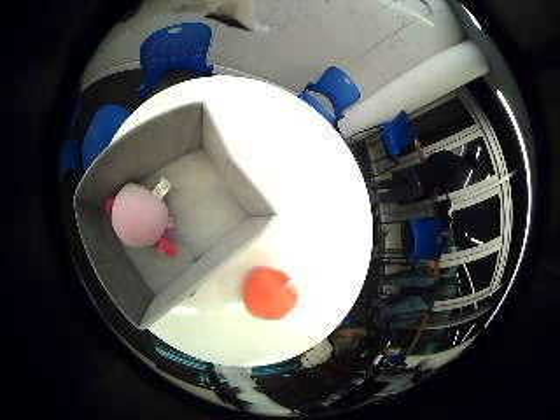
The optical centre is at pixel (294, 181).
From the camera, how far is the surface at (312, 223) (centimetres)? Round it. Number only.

41

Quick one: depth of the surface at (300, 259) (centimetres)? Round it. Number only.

35

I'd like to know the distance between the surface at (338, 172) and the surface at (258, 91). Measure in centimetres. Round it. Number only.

47

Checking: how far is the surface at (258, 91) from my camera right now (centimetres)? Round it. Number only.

44

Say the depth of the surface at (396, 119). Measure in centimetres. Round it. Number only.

124

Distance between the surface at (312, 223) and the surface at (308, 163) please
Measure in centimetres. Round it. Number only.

21

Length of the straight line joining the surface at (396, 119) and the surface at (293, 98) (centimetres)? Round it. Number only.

144

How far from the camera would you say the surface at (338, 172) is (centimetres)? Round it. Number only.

56

